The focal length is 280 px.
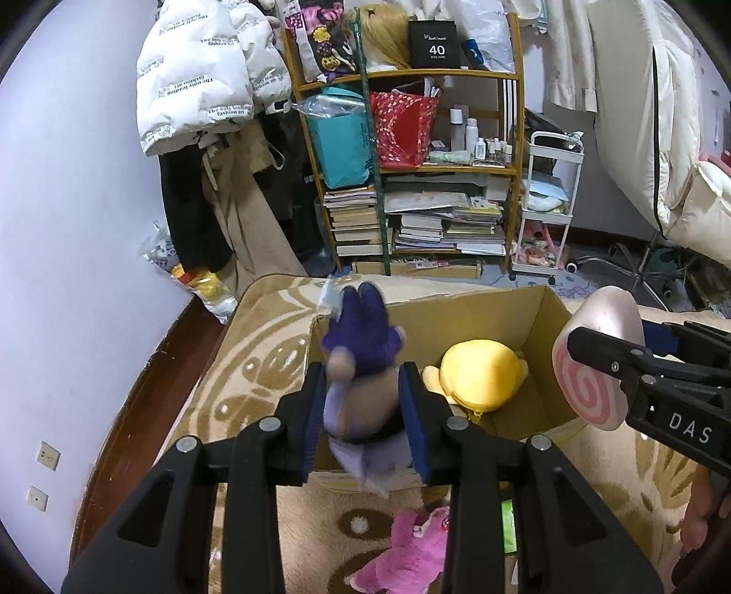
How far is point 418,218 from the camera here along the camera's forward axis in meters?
0.953

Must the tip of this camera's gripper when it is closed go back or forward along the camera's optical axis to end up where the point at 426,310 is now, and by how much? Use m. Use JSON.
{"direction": "forward", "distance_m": 0.127}

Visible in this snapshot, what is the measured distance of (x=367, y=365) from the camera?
0.361 feet

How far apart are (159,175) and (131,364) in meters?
0.727

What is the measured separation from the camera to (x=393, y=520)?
0.200 meters

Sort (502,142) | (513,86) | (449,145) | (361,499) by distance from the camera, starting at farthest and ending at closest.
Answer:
(449,145) > (502,142) > (513,86) > (361,499)

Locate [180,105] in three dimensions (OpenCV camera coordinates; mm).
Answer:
(-390, -414, 405)

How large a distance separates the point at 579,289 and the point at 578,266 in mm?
117

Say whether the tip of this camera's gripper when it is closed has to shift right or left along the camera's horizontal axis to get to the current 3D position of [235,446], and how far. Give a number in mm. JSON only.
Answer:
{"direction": "left", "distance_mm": 34}

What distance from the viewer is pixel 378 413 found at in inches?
4.45

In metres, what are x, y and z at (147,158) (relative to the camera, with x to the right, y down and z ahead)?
(-0.795, -0.517, 0.724)

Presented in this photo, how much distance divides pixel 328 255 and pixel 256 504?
118.7cm

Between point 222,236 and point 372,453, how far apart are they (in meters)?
0.926

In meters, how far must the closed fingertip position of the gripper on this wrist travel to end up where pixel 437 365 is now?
0.202

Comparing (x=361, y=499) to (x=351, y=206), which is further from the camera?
(x=351, y=206)

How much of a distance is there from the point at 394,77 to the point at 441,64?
0.150 metres

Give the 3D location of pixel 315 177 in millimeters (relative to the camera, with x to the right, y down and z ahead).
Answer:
(-149, -394, 861)

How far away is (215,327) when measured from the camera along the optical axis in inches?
42.87

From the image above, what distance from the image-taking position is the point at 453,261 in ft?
3.408

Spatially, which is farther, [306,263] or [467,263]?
[306,263]

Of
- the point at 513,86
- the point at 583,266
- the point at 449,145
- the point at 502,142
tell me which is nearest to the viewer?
the point at 513,86

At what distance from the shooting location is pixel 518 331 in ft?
0.923

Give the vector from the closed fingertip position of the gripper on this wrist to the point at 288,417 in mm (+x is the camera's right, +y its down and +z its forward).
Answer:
(-23, 3, -49)

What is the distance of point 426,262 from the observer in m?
1.060

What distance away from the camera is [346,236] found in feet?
3.318

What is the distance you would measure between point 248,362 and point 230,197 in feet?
2.159

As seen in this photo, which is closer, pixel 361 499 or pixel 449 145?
pixel 361 499
